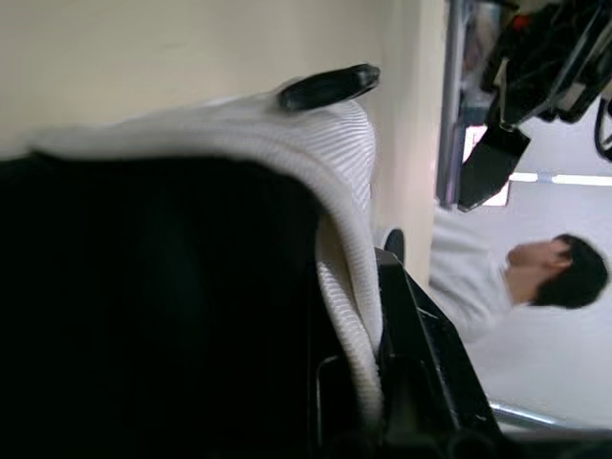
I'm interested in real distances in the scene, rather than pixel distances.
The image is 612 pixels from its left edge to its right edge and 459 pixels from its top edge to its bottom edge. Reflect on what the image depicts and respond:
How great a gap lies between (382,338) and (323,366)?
10mm

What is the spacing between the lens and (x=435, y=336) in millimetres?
61

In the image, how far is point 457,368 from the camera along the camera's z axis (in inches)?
2.34

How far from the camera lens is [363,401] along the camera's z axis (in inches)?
2.22

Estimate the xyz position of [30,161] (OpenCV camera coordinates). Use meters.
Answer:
(-0.060, -0.016, 0.079)

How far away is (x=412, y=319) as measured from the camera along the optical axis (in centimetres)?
6.2

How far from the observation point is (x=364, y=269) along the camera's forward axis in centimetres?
6.1

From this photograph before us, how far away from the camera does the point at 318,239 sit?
0.204 ft

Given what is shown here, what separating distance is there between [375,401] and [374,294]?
16 millimetres

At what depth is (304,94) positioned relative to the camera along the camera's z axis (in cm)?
8.5

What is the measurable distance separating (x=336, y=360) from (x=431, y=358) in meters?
0.014

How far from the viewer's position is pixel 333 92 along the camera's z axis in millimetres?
85

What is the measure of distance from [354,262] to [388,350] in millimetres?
15

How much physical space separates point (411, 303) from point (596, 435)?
0.030 m

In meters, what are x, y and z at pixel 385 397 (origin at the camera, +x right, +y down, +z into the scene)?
(0.012, 0.025, 0.056)

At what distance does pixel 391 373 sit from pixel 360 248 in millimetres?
20

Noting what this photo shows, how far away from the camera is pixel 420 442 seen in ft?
0.178

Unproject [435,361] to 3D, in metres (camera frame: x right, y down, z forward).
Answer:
(0.019, 0.019, 0.056)
